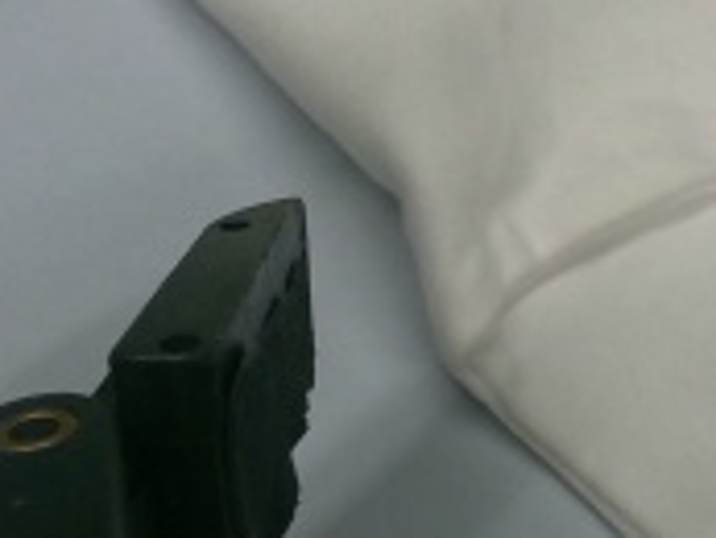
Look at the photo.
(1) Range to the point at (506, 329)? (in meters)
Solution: Looks like 0.137 m.
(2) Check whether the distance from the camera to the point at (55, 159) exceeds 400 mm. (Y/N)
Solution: N
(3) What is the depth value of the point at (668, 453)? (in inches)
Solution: 5.1 in or so.
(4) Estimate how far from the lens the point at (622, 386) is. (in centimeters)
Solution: Depth: 13.5 cm.
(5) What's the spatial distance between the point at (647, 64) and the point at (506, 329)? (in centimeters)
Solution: I get 5.5 cm.
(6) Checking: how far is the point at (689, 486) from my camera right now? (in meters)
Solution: Depth: 0.129 m.
